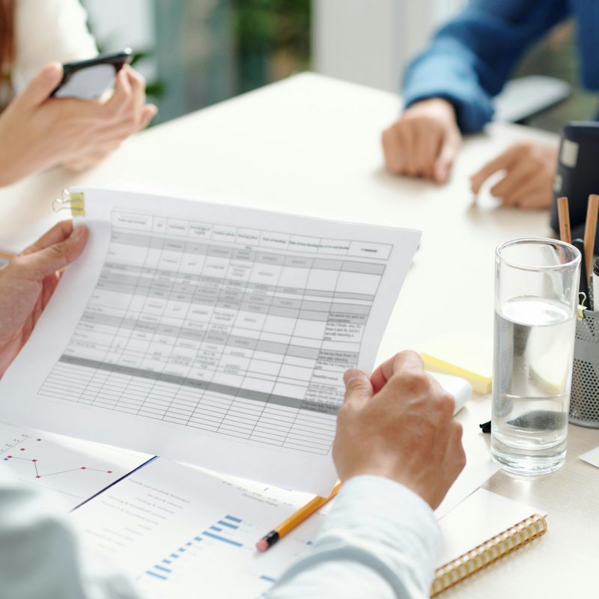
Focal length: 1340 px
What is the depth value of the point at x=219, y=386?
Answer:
approx. 88.2 cm
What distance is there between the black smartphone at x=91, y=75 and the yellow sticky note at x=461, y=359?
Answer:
approx. 50.9 cm
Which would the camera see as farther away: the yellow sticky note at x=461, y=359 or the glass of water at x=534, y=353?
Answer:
the yellow sticky note
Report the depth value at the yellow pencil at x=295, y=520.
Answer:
approx. 80.2 cm
